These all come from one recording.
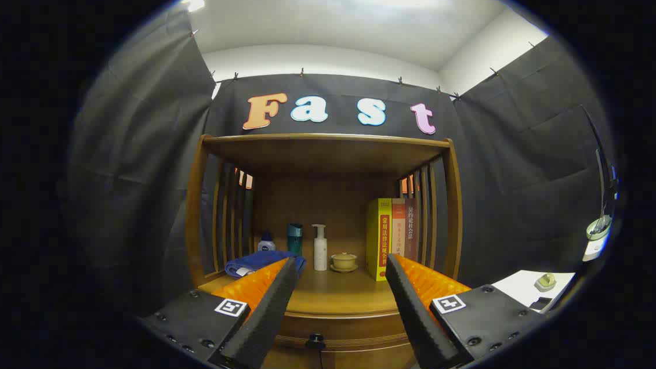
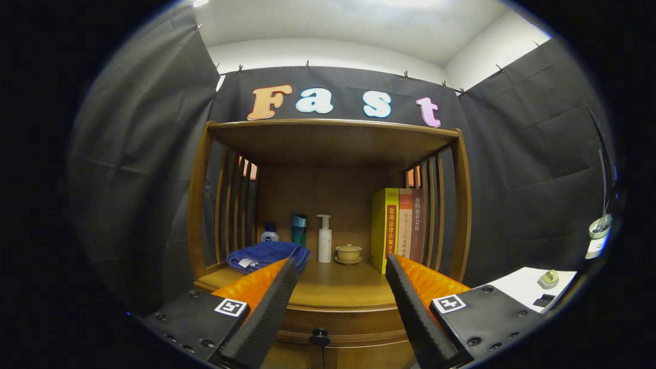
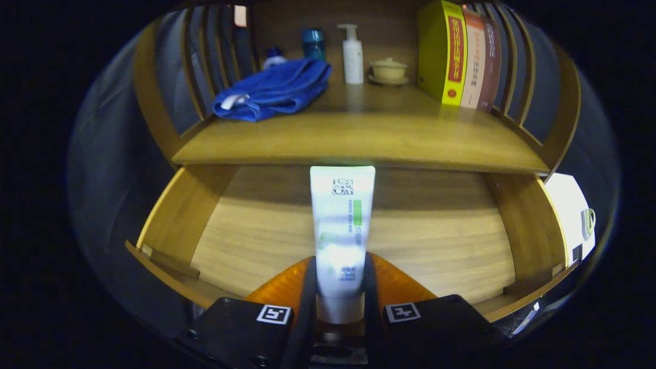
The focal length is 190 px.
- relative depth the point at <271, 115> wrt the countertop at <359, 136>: 0.056m
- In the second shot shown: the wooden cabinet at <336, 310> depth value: 0.276m
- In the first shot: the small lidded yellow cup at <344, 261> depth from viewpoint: 0.561m
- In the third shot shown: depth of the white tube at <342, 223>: 0.118m
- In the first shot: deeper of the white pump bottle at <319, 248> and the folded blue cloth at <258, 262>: The white pump bottle
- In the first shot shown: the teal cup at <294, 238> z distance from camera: 0.613m
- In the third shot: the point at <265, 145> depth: 0.159m
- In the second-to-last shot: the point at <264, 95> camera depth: 1.284m
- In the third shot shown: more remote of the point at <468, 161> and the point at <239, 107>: The point at <239, 107>
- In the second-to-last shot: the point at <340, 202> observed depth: 0.678m
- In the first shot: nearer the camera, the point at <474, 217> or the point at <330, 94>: The point at <474, 217>
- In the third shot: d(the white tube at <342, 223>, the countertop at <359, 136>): 0.086m
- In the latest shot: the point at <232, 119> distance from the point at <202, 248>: 0.221m
